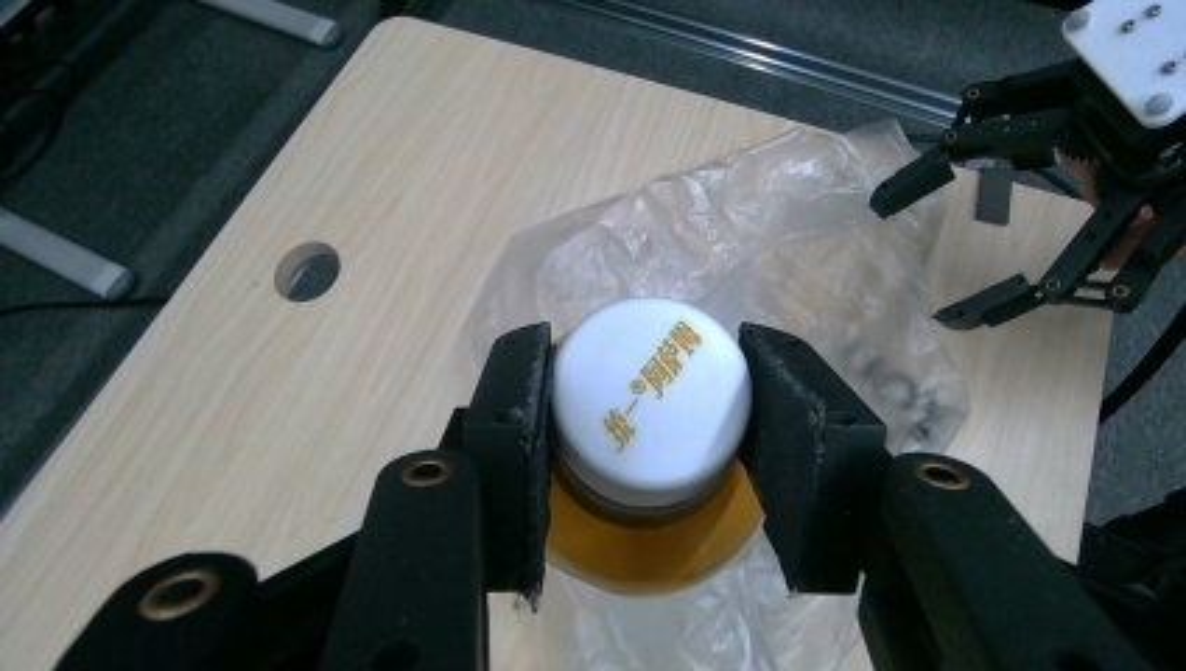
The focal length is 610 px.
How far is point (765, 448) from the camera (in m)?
0.090
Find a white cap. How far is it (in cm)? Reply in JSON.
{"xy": [653, 373], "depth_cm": 9.1}
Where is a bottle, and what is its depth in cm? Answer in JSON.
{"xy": [655, 510], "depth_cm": 9.3}
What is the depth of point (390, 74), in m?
0.512
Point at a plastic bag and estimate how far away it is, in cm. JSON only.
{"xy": [751, 236], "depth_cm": 40.3}
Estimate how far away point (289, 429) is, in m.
0.394
